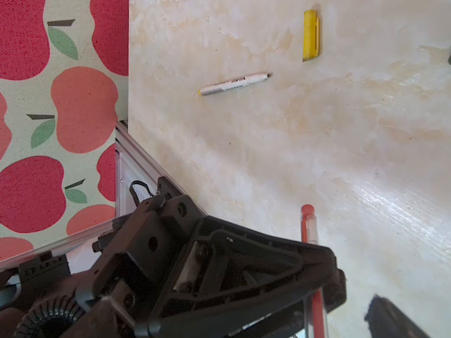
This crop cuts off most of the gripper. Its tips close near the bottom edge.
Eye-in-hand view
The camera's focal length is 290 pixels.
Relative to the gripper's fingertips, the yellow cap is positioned 3 inches right, 2 inches up and 9 inches forward.
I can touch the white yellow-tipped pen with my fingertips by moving 0 inches left, 0 inches up and 11 inches forward.
